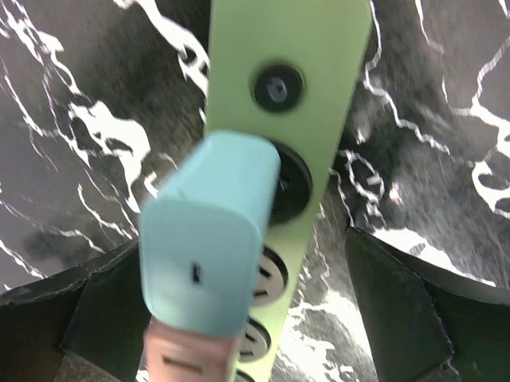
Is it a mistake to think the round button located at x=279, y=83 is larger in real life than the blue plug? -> Yes
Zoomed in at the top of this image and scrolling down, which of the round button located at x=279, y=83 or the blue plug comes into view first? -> The round button
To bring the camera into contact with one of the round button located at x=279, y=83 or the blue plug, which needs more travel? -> The round button
